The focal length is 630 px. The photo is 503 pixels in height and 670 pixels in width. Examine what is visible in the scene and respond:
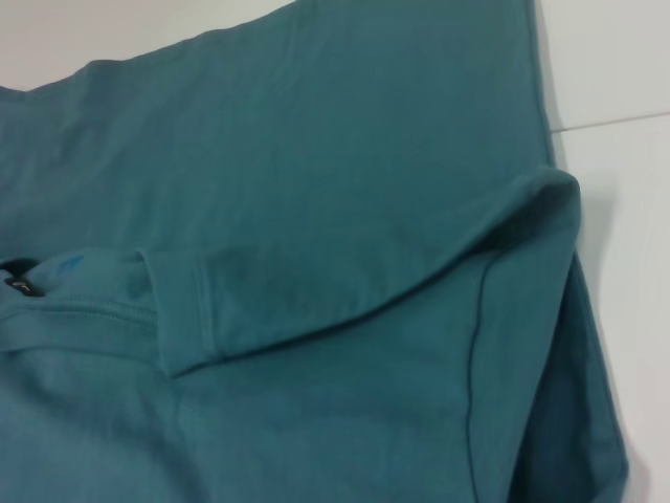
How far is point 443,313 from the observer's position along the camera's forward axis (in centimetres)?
26.8

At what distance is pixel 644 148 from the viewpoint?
295mm

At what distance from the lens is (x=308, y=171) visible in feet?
1.20

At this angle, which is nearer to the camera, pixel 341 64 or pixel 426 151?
pixel 426 151

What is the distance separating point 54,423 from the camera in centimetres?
30.6

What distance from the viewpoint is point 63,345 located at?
33.9 cm

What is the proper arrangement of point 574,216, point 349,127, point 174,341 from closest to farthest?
point 574,216 < point 174,341 < point 349,127

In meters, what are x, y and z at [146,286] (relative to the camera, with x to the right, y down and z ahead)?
(-0.107, 0.018, 0.349)

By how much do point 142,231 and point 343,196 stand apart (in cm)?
12.9

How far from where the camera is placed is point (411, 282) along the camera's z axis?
0.28 metres

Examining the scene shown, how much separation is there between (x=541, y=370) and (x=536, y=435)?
0.02 metres

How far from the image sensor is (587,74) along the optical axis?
33.9 cm

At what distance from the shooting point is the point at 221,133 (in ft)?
1.38

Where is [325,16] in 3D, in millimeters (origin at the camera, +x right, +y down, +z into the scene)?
(-12, -177, 475)

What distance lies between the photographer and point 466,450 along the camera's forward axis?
0.23m

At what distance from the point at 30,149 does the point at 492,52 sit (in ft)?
1.15

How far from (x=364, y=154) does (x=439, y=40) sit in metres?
0.10

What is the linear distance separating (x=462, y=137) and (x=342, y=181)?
0.07 metres

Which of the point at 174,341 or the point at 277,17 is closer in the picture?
the point at 174,341

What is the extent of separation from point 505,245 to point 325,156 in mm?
134

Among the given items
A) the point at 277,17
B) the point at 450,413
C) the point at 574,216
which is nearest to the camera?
the point at 450,413

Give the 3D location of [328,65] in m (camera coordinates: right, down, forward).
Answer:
(-0.009, -0.128, 0.430)

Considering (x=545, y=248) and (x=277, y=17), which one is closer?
(x=545, y=248)
